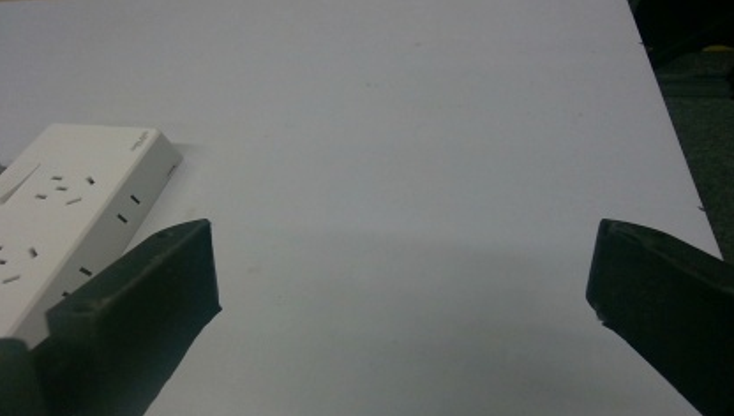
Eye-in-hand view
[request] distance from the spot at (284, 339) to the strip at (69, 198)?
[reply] Straight line: 13.9 cm.
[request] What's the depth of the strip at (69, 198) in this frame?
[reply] The camera is 19.8 cm from the strip at (69, 198).
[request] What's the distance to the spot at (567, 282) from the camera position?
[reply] I'd estimate 16.1 cm.
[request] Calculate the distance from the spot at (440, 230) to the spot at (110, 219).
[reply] Close to 16.8 cm.
